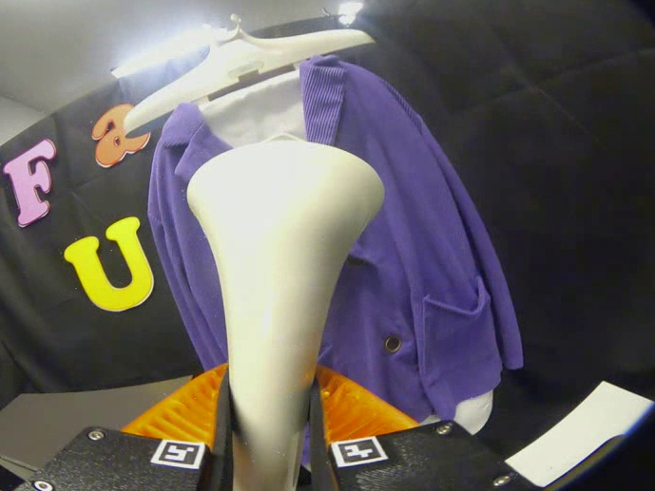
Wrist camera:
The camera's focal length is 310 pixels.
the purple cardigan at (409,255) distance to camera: 32.6 cm
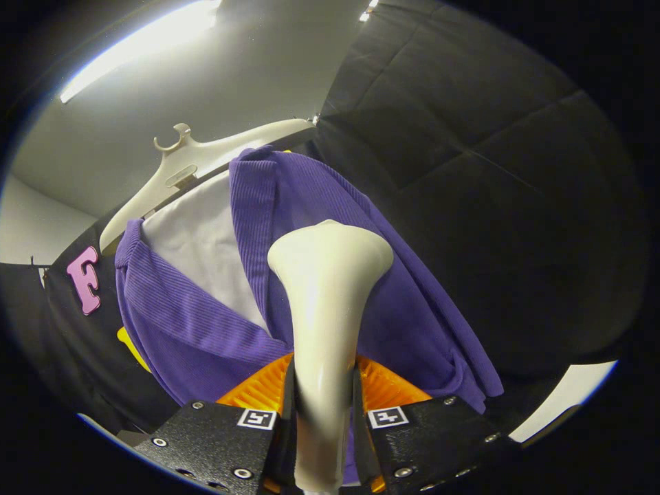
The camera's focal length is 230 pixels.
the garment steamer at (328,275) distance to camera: 12.5 cm
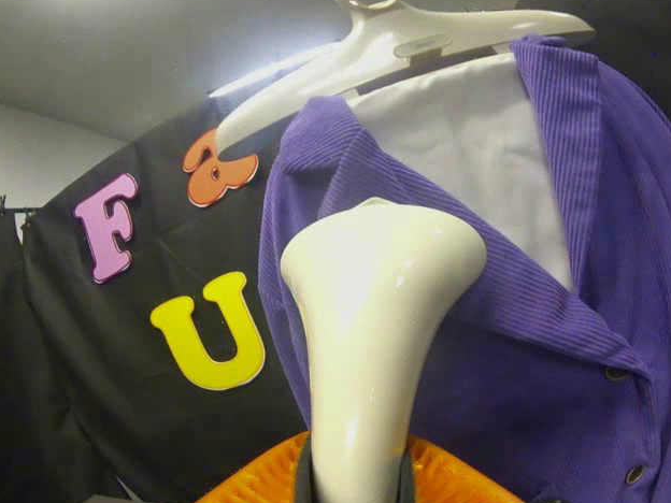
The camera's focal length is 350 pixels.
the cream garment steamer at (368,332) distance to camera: 11.4 cm
